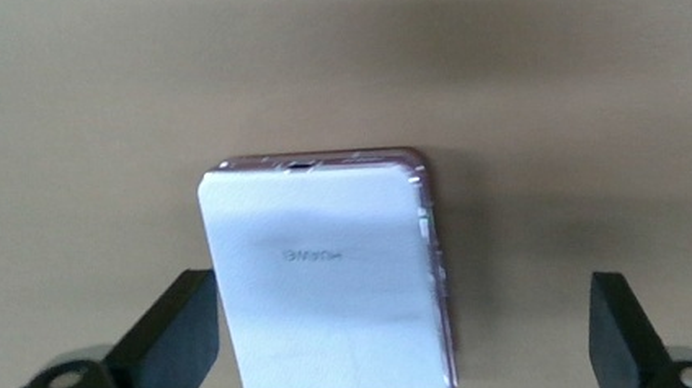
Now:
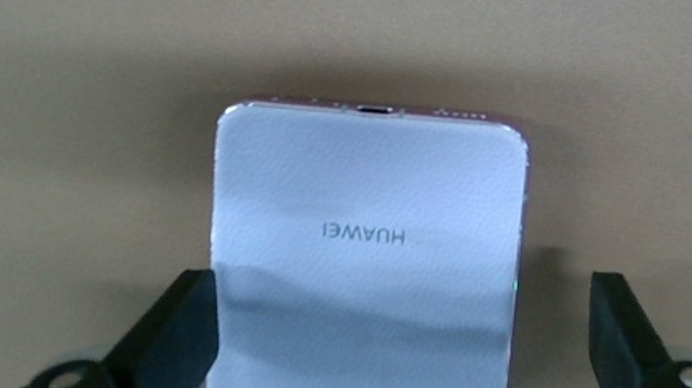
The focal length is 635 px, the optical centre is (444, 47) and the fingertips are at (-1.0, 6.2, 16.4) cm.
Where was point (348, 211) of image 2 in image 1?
[297, 241]
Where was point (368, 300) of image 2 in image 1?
[326, 301]
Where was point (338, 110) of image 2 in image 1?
[274, 170]
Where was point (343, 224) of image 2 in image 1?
[296, 250]
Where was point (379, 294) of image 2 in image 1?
[333, 296]
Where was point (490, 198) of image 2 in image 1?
[394, 220]
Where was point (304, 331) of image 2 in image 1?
[288, 325]
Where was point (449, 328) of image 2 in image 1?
[388, 316]
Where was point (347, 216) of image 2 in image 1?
[298, 244]
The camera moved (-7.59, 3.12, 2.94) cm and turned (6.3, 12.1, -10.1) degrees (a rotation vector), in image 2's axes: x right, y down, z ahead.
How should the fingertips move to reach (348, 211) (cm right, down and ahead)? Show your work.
In image 1: (297, 241)
Lens distortion: small
Without the rotation = (297, 241) rotated by (-6.3, -12.1, 10.1) degrees = (93, 295)
Shift in x = 93 - 348 = -255 px
Pixels from centre = 93 - 444 = -351 px
Depth = (focal length × move right - pixels from centre × move ahead) / shift = (635 × (-7.59) - (-351) × 2.94) / (-255) = (-4819.65 - (-1031.94)) / (-255) = -3787.71 / (-255) = 14.9 cm
Right of the camera = (x - centre x) × depth / focal length = (348 - 444) × 14.9 / 635 = -2.3 cm
Down from the camera = (y - centre y) × depth / focal length = (211 - 47) × 14.9 / 635 = 3.8 cm
From the fingertips = (right, down, depth) - fingertips = (-2.3, 3.8, 14.9) - (-1.0, 6.2, 16.4) = (-1.3, -2.4, -1.5) cm
Between the fingers? no
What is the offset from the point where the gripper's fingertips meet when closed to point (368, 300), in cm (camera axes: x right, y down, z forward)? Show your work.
In image 1: (326, 301)
Lens distortion: small
Without the rotation = (326, 301) rotated by (-6.3, -12.1, 10.1) degrees = (113, 368)
Shift in x = 113 - 368 = -255 px
Pixels from centre = 113 - 444 = -331 px
Depth = (focal length × move right - pixels from centre × move ahead) / shift = (635 × (-7.59) - (-331) × 2.94) / (-255) = (-4819.65 - (-973.14)) / (-255) = -3846.51 / (-255) = 15.1 cm
Right of the camera = (x - centre x) × depth / focal length = (368 - 444) × 15.1 / 635 = -1.8 cm
Down from the camera = (y - centre y) × depth / focal length = (300 - 47) × 15.1 / 635 = 6.0 cm
From the fingertips = (right, down, depth) - fingertips = (-1.8, 6.0, 15.1) - (-1.0, 6.2, 16.4) = (-0.8, -0.2, -1.3) cm
Between the fingers? yes
